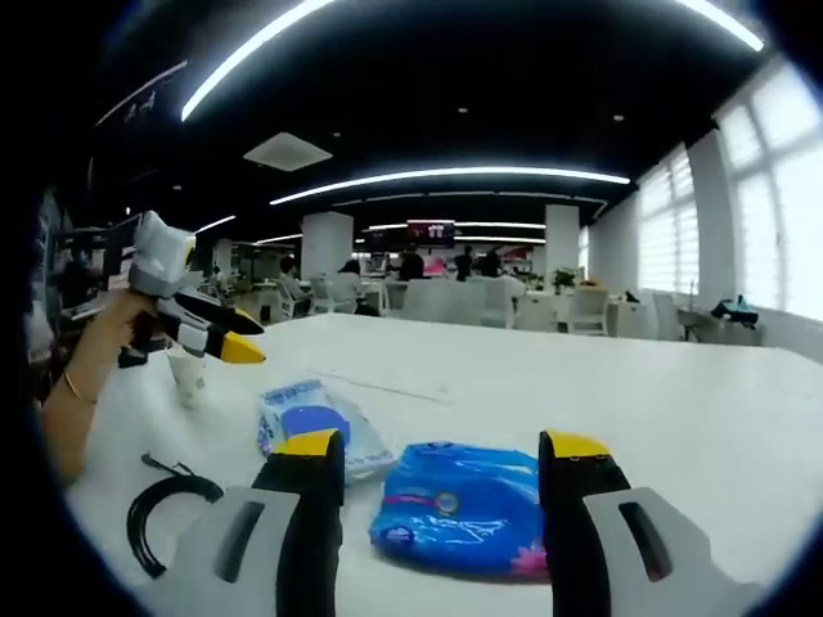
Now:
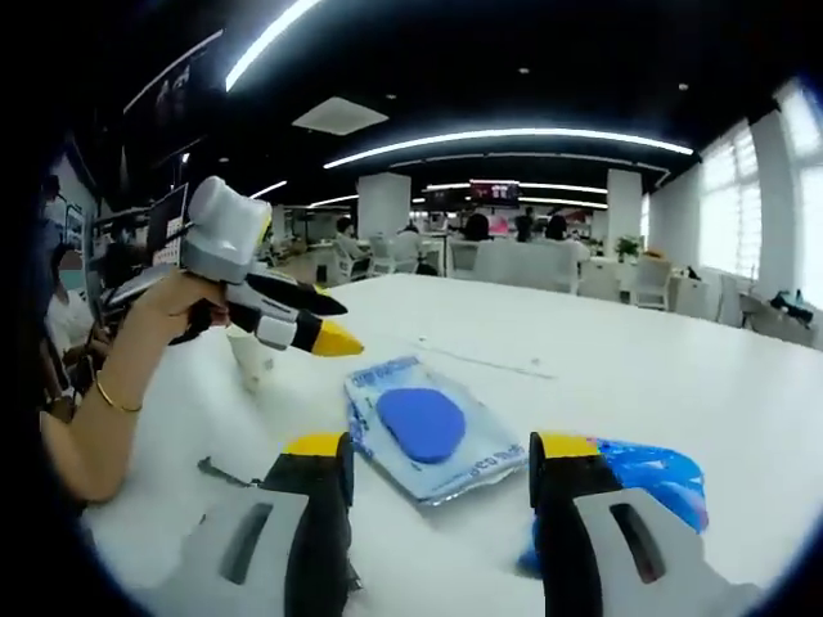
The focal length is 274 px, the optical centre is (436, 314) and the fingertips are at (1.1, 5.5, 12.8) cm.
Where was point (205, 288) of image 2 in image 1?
[143, 302]
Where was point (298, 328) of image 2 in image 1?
[209, 335]
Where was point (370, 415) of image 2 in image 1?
[276, 426]
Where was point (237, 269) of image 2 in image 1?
[165, 285]
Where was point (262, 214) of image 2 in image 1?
[188, 239]
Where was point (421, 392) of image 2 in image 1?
[318, 409]
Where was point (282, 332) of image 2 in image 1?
[196, 338]
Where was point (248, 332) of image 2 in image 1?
[176, 341]
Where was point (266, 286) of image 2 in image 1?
[193, 304]
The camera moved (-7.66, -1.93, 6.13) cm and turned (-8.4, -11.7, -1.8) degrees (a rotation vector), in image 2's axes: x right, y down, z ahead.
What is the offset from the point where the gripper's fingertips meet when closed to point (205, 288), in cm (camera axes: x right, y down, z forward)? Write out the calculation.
Match in image 1: (143, 302)
Lens distortion: too large to triangulate
Estimated depth: about 16.0 cm
Right of the camera: about -18.6 cm
Down from the camera: about -2.1 cm
From the fingertips = (right, down, depth) - fingertips = (-18.6, -2.1, 16.0) - (1.1, 5.5, 12.8) = (-19.7, -7.6, 3.2) cm
Is that point where the fingertips would close? no
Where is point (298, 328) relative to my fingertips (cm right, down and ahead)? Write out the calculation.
Match in image 1: (209, 335)
Lens distortion: too large to triangulate
Estimated depth: about 20.3 cm
Right of the camera: about -11.2 cm
Down from the camera: about 1.2 cm
From the fingertips = (right, down, depth) - fingertips = (-11.2, 1.2, 20.3) - (1.1, 5.5, 12.8) = (-12.3, -4.3, 7.5) cm
Is that point where the fingertips would close? no
